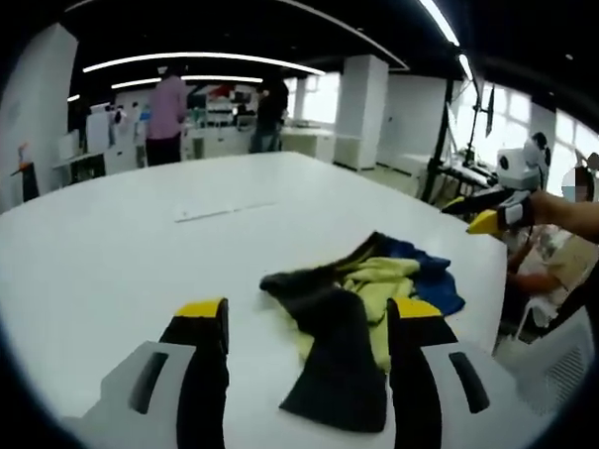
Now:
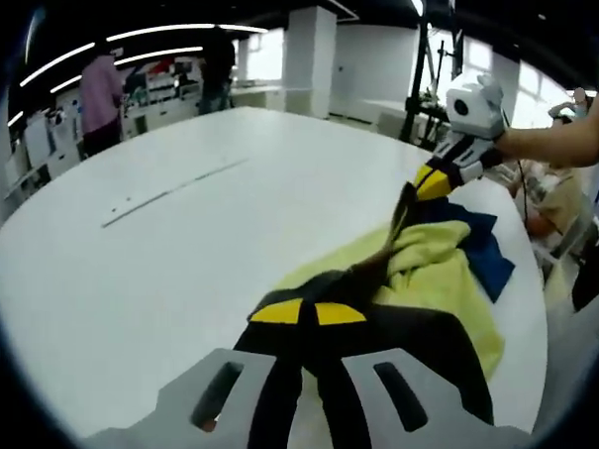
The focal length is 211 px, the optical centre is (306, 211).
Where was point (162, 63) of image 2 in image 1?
[223, 88]
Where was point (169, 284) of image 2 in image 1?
[220, 261]
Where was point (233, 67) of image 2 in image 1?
[285, 110]
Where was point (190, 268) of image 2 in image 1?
[235, 255]
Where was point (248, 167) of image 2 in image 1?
[284, 205]
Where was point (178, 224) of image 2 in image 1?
[231, 232]
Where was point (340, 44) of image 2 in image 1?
[390, 94]
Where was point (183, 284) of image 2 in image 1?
[229, 262]
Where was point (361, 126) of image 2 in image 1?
[404, 178]
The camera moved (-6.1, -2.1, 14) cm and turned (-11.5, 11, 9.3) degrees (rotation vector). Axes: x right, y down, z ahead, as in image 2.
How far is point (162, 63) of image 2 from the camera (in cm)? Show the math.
Same point in image 1: (223, 88)
Lens distortion: too large to triangulate
Depth ≈ 321.4 cm
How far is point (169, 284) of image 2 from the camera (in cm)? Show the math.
Same point in image 1: (220, 261)
Lens distortion: too large to triangulate
Depth ≈ 15.4 cm
